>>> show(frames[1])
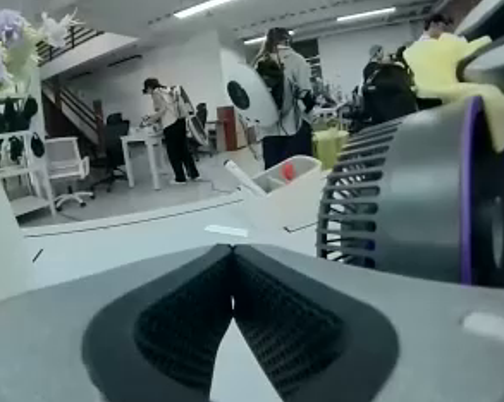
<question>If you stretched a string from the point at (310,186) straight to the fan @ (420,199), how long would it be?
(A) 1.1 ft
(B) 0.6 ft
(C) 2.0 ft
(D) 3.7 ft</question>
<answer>(A) 1.1 ft</answer>
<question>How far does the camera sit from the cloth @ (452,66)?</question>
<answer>0.4 ft</answer>
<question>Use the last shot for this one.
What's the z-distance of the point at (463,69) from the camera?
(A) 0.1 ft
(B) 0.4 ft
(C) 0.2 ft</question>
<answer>(B) 0.4 ft</answer>
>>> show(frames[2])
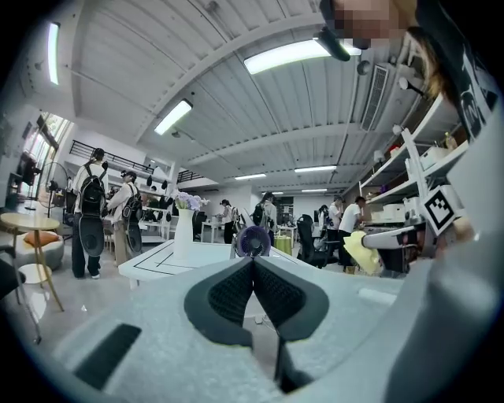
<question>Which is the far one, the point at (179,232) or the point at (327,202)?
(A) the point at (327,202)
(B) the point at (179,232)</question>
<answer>(A) the point at (327,202)</answer>
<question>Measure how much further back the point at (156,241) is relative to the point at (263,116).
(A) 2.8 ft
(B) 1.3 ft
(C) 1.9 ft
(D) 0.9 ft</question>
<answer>(C) 1.9 ft</answer>
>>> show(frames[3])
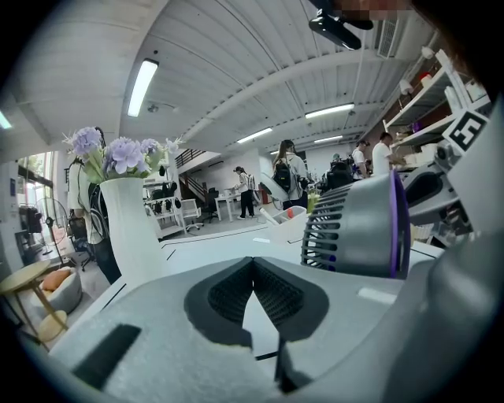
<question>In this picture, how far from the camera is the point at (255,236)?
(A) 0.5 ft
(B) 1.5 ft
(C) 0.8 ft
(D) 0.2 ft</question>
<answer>(B) 1.5 ft</answer>
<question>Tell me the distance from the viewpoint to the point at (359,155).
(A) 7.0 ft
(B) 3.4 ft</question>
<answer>(A) 7.0 ft</answer>
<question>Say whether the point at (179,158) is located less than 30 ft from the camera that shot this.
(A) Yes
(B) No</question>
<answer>(A) Yes</answer>
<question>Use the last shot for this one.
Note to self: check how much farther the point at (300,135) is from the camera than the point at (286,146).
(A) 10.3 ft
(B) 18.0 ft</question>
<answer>(A) 10.3 ft</answer>
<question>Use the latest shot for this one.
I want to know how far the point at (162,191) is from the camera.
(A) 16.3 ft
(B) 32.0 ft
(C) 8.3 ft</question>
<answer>(C) 8.3 ft</answer>
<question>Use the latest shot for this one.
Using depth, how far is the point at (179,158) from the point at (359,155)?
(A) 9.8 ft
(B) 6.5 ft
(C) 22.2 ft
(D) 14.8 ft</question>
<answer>(C) 22.2 ft</answer>
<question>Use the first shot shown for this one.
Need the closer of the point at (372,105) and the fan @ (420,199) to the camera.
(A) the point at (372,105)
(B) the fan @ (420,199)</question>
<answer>(B) the fan @ (420,199)</answer>
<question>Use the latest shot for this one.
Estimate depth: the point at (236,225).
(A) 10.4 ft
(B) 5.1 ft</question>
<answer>(A) 10.4 ft</answer>
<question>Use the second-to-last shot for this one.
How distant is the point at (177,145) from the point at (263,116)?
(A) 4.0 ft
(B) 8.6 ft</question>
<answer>(B) 8.6 ft</answer>
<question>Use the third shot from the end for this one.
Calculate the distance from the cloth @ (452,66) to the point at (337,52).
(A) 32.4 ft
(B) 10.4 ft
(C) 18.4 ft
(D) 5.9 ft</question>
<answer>(C) 18.4 ft</answer>
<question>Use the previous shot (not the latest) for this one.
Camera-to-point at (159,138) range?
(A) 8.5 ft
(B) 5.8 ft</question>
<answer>(A) 8.5 ft</answer>
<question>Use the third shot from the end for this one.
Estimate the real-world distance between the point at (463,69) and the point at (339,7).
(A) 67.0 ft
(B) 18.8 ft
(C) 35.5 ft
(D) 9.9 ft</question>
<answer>(B) 18.8 ft</answer>
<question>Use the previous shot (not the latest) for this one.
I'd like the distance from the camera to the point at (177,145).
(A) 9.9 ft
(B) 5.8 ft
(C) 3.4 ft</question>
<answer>(A) 9.9 ft</answer>
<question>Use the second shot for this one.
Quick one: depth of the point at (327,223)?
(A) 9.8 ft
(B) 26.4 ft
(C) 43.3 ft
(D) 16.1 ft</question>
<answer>(A) 9.8 ft</answer>
